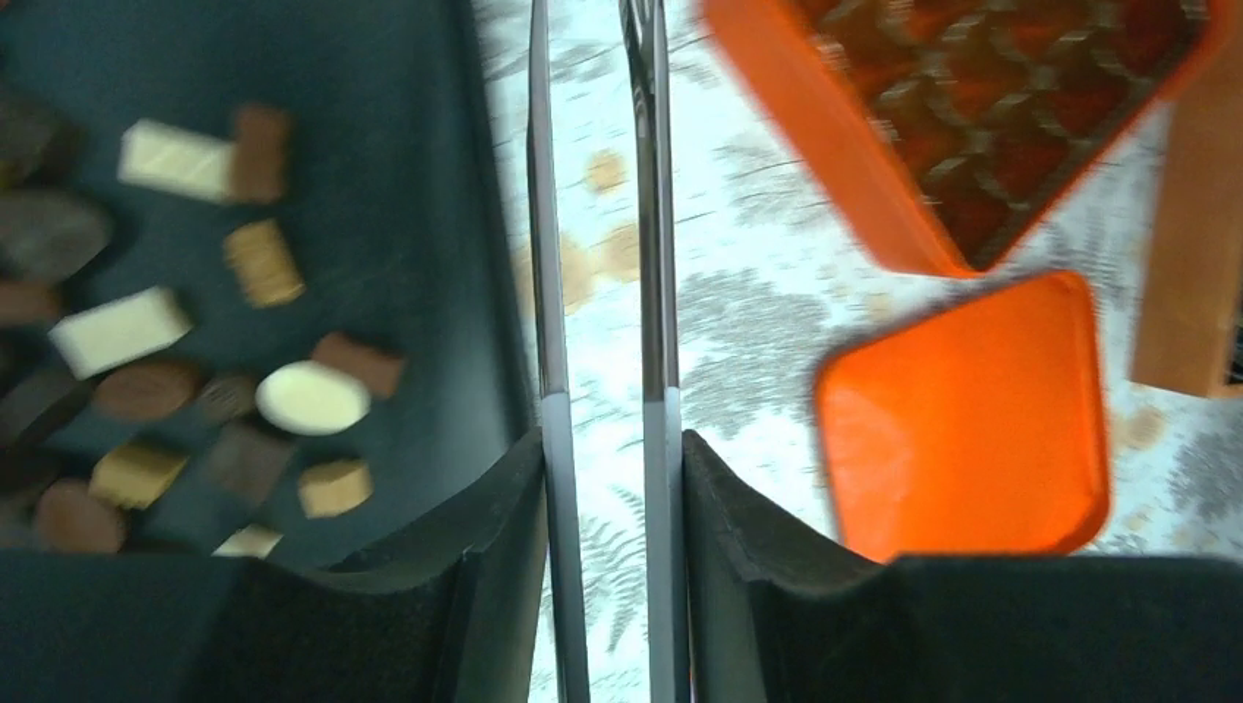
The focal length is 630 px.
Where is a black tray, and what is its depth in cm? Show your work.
Location: (386, 213)
Edge pixels: (67, 298), (502, 233)
Size in the image = sqrt((502 - 67)^2 + (298 - 233)^2) = 440 px
Actual size: about 17.3 cm
Distance from the camera = focal length * actual size / size in the image = 630 * 17.3 / 440 = 24.8 cm
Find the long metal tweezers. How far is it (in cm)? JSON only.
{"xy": [645, 35], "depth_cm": 13.8}
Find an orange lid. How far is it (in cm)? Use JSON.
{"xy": [960, 410], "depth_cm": 36.5}
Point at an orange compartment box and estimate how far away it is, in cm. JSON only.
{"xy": [952, 103], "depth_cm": 29.0}
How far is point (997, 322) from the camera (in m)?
0.360
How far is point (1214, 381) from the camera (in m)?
0.353
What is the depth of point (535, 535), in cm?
11.6
